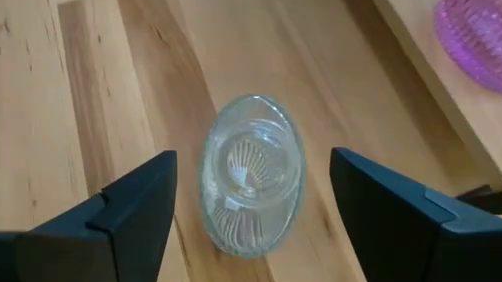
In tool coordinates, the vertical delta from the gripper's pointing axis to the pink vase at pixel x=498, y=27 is 37 mm up.
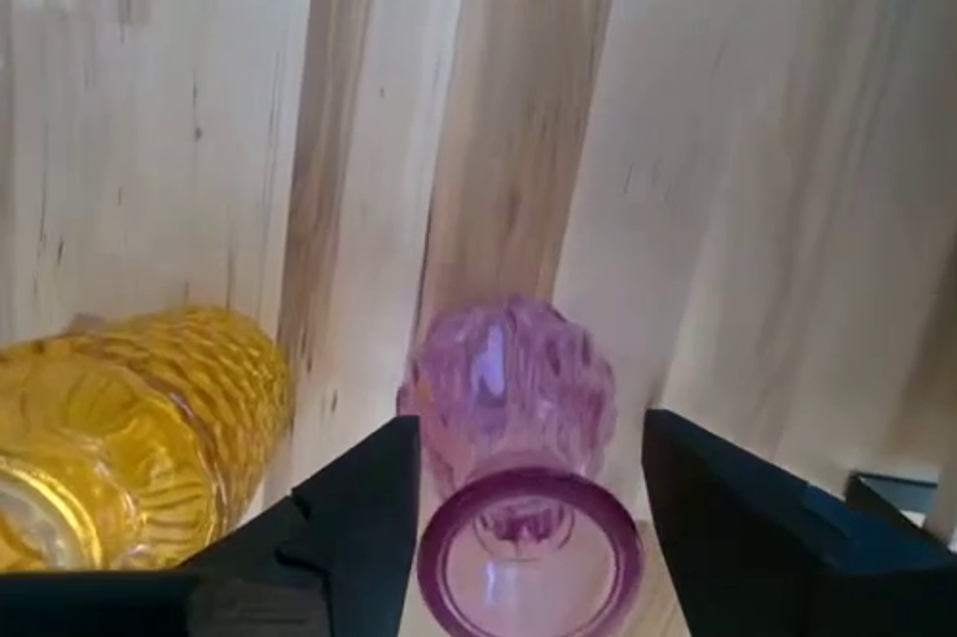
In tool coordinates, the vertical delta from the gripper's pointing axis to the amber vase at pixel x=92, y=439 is 9 mm down.
